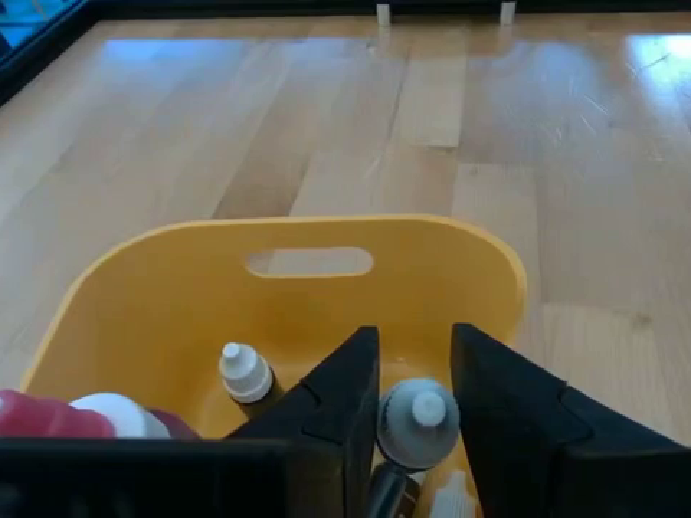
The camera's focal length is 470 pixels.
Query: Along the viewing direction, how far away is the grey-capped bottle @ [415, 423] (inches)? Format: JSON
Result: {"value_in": 3.5}
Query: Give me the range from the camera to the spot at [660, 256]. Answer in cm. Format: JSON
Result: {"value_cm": 22.1}
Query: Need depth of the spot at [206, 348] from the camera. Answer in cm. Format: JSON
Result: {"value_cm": 19.3}
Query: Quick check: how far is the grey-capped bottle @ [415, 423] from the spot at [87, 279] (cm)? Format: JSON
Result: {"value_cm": 11.4}
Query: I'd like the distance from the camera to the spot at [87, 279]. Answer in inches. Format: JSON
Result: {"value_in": 5.8}
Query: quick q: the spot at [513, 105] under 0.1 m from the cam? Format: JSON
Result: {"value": false}
